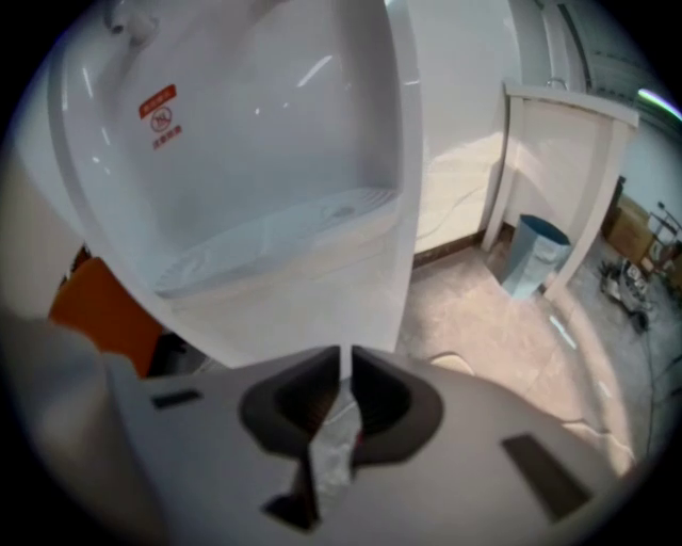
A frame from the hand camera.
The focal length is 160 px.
The spot at (356, 197) sits 5.1 inches from the camera.
The spot at (275, 201) is at a depth of 4.7 inches.
From the viewpoint of this photo, the spot at (236, 149) is 3.4 inches away.
